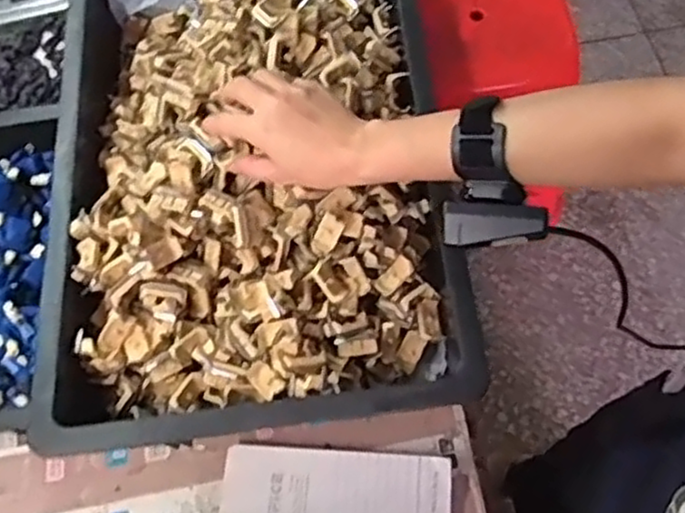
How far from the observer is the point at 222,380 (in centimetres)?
53.0

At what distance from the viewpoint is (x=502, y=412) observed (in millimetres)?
1460

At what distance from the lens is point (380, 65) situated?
2.041 ft

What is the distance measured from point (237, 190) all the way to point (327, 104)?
4.37 inches

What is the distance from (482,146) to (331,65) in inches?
7.69

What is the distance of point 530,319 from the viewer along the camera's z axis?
1.510 metres

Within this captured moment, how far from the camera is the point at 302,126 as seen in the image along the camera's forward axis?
1.625 feet

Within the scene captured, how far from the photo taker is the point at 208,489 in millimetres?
663

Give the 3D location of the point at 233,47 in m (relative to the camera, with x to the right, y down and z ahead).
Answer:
(-0.091, -0.177, 0.591)

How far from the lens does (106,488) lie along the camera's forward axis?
2.212 ft

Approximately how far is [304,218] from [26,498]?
0.379m

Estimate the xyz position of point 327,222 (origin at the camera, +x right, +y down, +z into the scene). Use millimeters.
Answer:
(-11, -27, 543)

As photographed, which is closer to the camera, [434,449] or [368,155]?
[368,155]

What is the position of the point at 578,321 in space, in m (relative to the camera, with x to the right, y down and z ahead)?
(0.511, 0.139, 1.501)

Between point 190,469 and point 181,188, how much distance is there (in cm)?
27.4

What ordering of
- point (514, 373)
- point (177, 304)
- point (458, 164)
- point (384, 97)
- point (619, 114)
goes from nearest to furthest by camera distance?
point (619, 114)
point (458, 164)
point (177, 304)
point (384, 97)
point (514, 373)

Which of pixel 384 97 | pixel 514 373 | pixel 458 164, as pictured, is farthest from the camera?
pixel 514 373

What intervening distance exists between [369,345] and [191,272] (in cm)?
14.8

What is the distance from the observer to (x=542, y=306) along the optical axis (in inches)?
59.77

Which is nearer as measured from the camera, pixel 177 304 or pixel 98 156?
pixel 177 304

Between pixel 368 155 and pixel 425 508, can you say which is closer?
pixel 368 155

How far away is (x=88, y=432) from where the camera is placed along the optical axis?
0.503 metres

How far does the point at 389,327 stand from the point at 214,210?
6.42 inches
